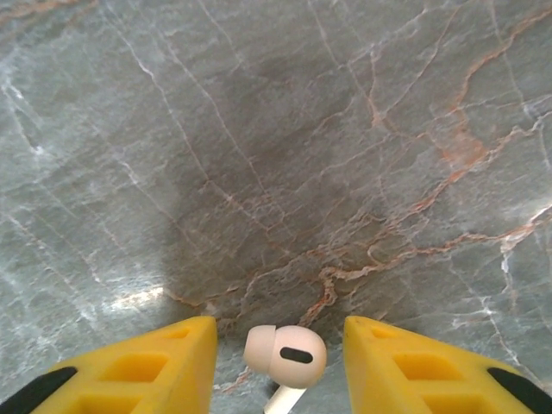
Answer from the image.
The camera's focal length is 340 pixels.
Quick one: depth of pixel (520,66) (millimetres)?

76 millimetres

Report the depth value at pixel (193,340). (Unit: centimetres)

7.5 centimetres

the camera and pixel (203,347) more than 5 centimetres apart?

yep

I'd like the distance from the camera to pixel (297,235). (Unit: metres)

0.087 metres

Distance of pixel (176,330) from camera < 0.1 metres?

yep

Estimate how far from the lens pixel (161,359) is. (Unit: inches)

2.7 inches

